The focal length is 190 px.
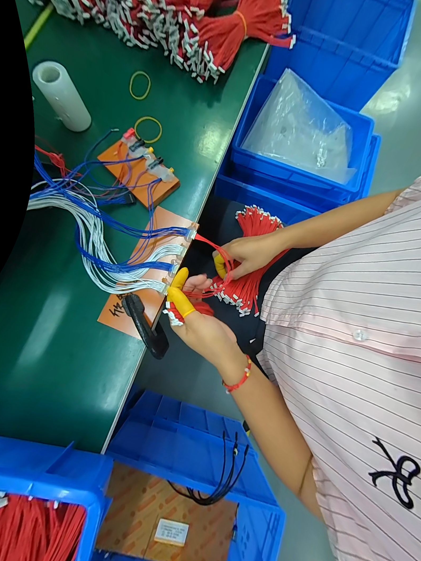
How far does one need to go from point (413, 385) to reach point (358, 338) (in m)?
0.054

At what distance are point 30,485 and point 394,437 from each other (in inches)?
13.29

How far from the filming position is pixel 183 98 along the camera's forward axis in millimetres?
371

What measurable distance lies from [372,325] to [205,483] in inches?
24.38

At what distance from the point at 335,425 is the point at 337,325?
104 mm

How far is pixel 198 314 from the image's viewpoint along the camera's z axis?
0.270 meters

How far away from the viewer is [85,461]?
22.9 cm

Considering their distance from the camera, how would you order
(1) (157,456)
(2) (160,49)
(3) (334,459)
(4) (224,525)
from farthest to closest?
(4) (224,525) → (1) (157,456) → (2) (160,49) → (3) (334,459)

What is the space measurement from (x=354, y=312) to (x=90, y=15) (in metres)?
0.653

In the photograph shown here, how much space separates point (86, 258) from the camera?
0.938 ft

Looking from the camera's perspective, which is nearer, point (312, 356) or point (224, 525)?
point (312, 356)

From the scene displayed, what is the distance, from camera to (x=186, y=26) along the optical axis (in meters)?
0.330

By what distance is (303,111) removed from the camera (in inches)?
25.89

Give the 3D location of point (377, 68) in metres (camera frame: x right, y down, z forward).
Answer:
(0.670, -0.850, 0.820)

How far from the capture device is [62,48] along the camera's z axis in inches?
15.90

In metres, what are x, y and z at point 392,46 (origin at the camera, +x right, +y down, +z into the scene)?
(0.748, -0.959, 0.843)

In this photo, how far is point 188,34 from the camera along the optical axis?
13.02 inches

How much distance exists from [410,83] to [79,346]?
231.3 centimetres

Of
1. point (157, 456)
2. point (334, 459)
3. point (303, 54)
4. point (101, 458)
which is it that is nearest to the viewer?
point (334, 459)

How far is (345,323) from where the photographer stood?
22.6cm

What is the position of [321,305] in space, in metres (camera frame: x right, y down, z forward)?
(0.144, 0.034, 0.254)

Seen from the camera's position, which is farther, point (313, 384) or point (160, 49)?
point (160, 49)

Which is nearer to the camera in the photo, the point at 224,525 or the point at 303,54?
the point at 224,525
